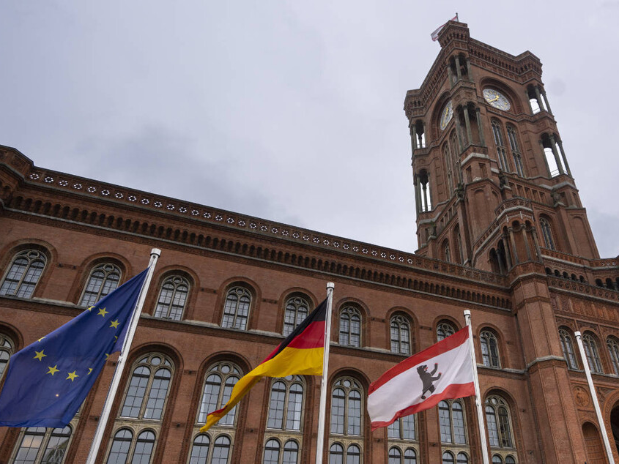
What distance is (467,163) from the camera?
4122 cm

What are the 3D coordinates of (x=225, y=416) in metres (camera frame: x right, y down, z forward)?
(-3.44, 7.64, 19.24)

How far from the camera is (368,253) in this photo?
26058 mm

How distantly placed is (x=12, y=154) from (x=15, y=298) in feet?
22.1

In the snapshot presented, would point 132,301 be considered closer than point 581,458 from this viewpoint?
Yes

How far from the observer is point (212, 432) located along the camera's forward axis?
61.5ft

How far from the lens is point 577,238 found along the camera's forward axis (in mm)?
38626

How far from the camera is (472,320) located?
25945mm

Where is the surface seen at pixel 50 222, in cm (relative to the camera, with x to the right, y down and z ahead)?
(-1162, -44, 2099)

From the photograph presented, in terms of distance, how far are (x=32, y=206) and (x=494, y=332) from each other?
24486 millimetres

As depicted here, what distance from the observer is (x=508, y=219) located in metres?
30.0

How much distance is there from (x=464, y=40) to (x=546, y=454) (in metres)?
43.7

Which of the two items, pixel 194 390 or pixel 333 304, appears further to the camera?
pixel 333 304

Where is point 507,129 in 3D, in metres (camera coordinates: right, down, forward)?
(20.14, -10.47, 47.12)

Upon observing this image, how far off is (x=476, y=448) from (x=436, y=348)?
10953mm

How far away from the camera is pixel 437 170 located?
163 feet

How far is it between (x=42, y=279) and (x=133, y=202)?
208 inches

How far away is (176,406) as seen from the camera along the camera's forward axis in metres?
18.6

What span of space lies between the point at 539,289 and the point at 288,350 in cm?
1877

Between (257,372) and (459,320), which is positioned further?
(459,320)

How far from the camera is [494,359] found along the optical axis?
2539 cm

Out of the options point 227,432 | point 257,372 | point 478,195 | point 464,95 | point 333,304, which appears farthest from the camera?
point 464,95

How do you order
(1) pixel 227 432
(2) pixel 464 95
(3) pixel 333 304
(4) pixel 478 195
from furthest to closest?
(2) pixel 464 95 → (4) pixel 478 195 → (3) pixel 333 304 → (1) pixel 227 432
